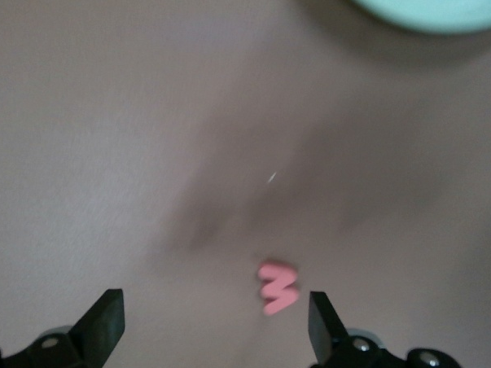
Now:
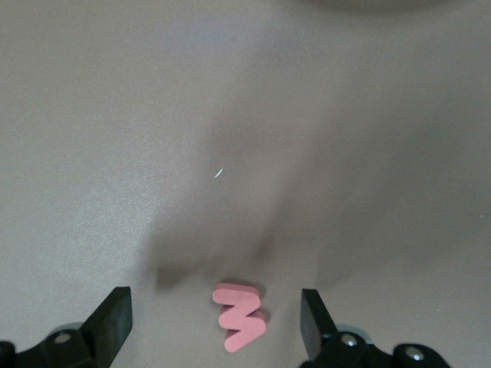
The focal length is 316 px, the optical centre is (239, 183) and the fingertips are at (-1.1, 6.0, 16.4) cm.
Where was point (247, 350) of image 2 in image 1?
[282, 315]
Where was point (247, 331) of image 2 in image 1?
[283, 300]
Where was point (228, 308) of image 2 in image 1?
[269, 282]
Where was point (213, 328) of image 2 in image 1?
[253, 297]
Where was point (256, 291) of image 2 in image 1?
[292, 269]
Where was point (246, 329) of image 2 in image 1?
[282, 298]
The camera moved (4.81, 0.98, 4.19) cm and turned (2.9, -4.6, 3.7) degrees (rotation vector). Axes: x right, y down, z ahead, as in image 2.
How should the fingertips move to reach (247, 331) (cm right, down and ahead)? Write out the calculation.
Same point in image 1: (283, 300)
Lens distortion: small
With the camera's turn undone = (283, 300) rotated by (-2.9, 4.6, -3.7) degrees = (319, 317)
Parallax in x = 319 - 247 = 72 px
Pixels from centre = 319 - 239 = 80 px
Depth = (focal length · move right - pixels from centre · move ahead) / parallax = (316 · 4.81 - 80 · 4.19) / 72 = (1519.96 - 335.2) / 72 = 1184.76 / 72 = 16.5 cm
Right of the camera = (x - centre x) · depth / focal length = (247 - 239) · 16.5 / 316 = 0.4 cm
Down from the camera = (y - centre y) · depth / focal length = (331 - 183) · 16.5 / 316 = 7.7 cm
Offset = (right, down, depth) - fingertips = (0.4, 7.7, 16.5) - (-1.1, 6.0, 16.4) = (1.5, 1.7, 0.1) cm
Is that point where the fingertips would close? maybe
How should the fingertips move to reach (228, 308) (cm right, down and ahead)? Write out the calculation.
Same point in image 1: (269, 282)
Lens distortion: small
With the camera's turn undone = (269, 282) rotated by (-2.9, 4.6, -3.7) degrees = (303, 298)
Parallax in x = 303 - 228 = 75 px
Pixels from centre = 303 - 239 = 64 px
Depth = (focal length · move right - pixels from centre · move ahead) / parallax = (316 · 4.81 - 64 · 4.19) / 75 = (1519.96 - 268.16) / 75 = 1251.8 / 75 = 16.7 cm
Right of the camera = (x - centre x) · depth / focal length = (228 - 239) · 16.7 / 316 = -0.6 cm
Down from the camera = (y - centre y) · depth / focal length = (308 - 183) · 16.7 / 316 = 6.6 cm
Offset = (right, down, depth) - fingertips = (-0.6, 6.6, 16.7) - (-1.1, 6.0, 16.4) = (0.5, 0.6, 0.3) cm
Is that point where the fingertips would close? yes
